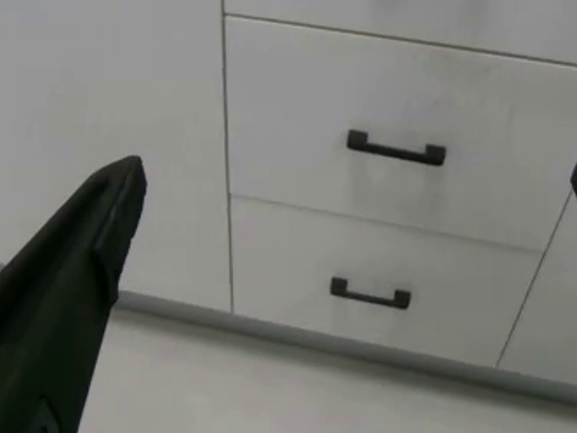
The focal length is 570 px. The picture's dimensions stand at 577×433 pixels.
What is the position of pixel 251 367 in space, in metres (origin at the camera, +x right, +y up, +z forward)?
(-0.056, -0.230, 0.879)

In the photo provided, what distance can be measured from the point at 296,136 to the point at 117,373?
48.1cm

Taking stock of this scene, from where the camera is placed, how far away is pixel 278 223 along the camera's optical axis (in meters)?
0.703

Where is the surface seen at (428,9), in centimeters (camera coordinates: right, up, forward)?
(12.8, 18.9, 51.0)

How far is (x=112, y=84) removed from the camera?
0.644 meters

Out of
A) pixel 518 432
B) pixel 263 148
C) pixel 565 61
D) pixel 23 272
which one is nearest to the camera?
pixel 23 272

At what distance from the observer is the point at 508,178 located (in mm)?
590

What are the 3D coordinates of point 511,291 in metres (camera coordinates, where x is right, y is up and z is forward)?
(0.272, -0.091, 0.682)

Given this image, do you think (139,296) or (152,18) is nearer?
(152,18)

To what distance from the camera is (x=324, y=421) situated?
0.816 m

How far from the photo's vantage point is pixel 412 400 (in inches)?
33.08

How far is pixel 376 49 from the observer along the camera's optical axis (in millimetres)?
544

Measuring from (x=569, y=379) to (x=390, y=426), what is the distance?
25.5 cm

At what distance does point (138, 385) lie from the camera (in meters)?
0.854

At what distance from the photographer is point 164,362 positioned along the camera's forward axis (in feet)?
2.895

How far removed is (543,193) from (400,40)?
226mm

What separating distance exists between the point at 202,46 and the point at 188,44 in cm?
1.5

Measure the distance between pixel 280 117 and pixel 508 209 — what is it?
0.268 meters

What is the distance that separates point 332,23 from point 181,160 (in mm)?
250

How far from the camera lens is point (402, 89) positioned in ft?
1.837

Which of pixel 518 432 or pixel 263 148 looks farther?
pixel 518 432

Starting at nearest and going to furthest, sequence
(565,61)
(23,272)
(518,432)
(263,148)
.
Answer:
(23,272), (565,61), (263,148), (518,432)

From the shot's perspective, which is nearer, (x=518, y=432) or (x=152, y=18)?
(x=152, y=18)
